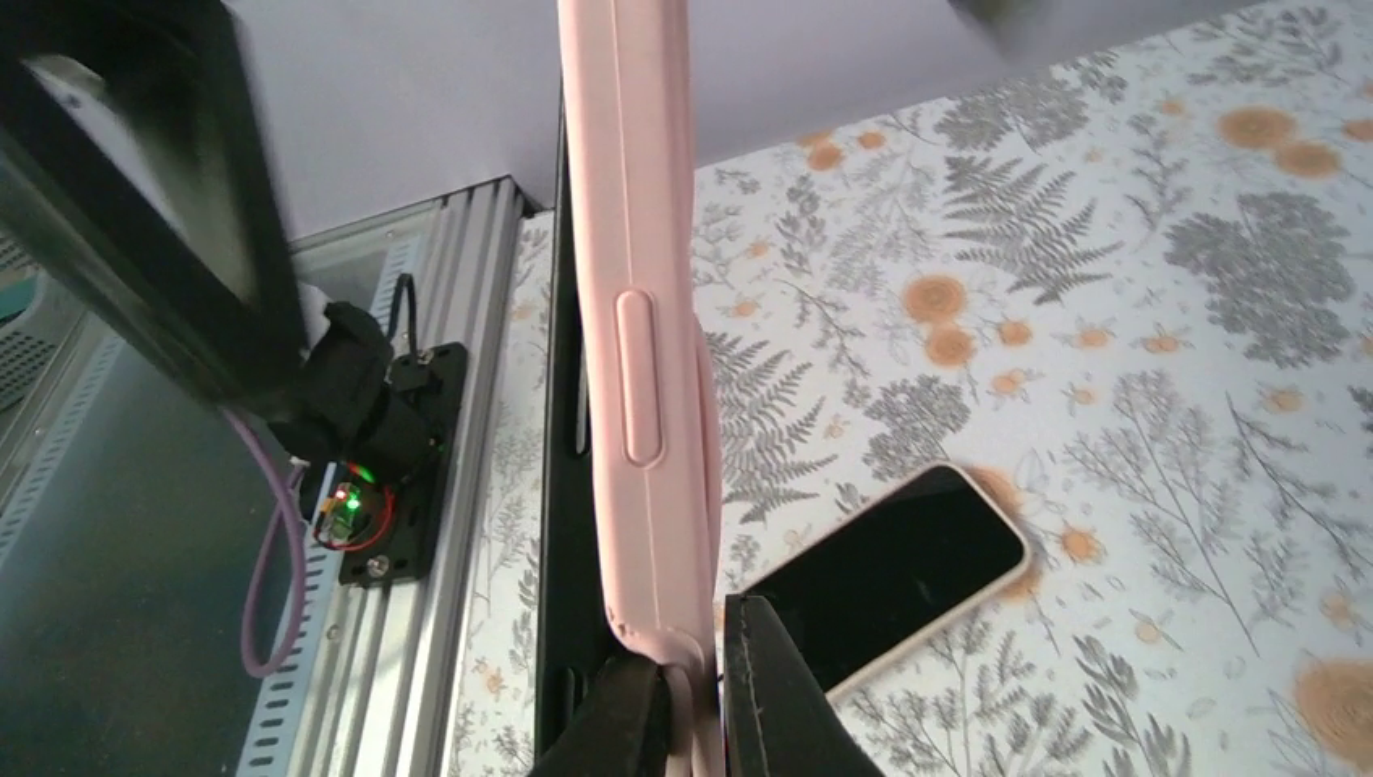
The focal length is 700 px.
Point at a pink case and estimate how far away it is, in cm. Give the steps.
Position in the image: (627, 68)
Endpoints: (590, 391), (712, 382)
Apparent span = sqrt((712 - 590)^2 + (391 - 382)^2) = 122 px
Physical span: about 1.3 cm
Depth = focal length * physical span / apparent span = 700 * 1.3 / 122 = 7.5 cm
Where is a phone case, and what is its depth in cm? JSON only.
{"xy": [879, 664], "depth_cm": 34.6}
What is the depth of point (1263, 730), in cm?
29.3
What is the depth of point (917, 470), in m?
0.40
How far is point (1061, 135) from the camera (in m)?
0.50
